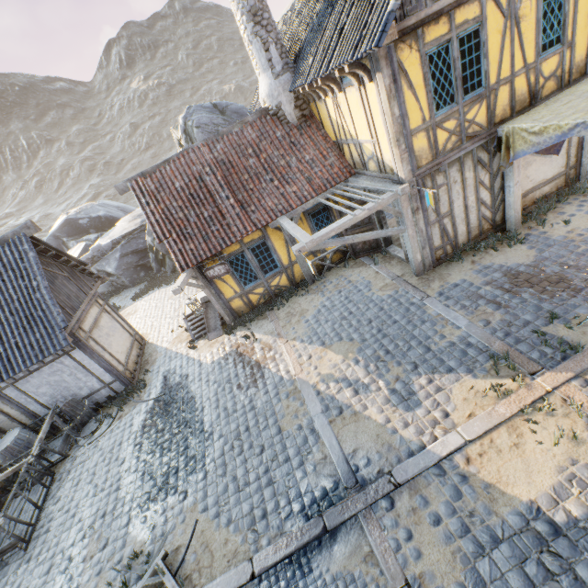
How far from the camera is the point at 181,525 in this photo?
243 inches

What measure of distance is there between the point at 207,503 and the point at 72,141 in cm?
8880

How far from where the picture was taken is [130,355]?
1159cm

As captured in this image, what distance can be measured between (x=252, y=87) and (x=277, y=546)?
78.8m

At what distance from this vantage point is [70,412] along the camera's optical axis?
9.98 m

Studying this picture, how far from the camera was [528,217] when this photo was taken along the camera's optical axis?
8.93 m

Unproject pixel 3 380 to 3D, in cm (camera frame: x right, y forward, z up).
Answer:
(-836, 845, -250)

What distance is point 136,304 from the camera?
1761 cm

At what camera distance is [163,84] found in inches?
2923

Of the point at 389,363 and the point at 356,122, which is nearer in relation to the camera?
the point at 389,363

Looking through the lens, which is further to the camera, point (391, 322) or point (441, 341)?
point (391, 322)

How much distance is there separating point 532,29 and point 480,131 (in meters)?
2.20

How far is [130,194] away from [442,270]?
50.6 m

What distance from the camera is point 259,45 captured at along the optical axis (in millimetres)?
9234

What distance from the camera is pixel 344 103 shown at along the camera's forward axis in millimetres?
8164

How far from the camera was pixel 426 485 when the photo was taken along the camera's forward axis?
495 centimetres

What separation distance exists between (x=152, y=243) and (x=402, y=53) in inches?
657

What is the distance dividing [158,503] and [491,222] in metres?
11.7

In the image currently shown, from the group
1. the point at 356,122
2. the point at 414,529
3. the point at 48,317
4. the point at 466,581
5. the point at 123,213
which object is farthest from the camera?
the point at 123,213

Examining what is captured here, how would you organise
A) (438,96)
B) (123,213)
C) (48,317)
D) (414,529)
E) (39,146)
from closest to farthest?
(414,529) → (438,96) → (48,317) → (123,213) → (39,146)

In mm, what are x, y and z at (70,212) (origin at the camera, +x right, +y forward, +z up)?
(-21520, 28281, 7822)

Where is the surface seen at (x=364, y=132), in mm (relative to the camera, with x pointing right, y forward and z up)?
(1927, 8062, 4422)

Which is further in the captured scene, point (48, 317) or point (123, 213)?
point (123, 213)
